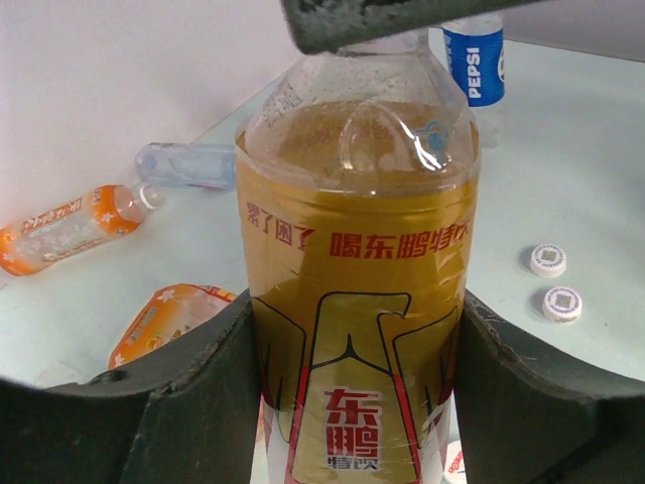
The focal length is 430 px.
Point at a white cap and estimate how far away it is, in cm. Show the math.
Position in the image: (563, 303)
Edge pixels: (562, 286), (562, 322)
Span in the image = 322 - 286 = 36 px
Real span ≈ 3.0 cm
Distance = focal length * real span / span in the image = 430 * 3.0 / 36 = 35.8 cm
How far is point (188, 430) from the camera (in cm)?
7.1
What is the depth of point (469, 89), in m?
0.44
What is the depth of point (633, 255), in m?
0.38
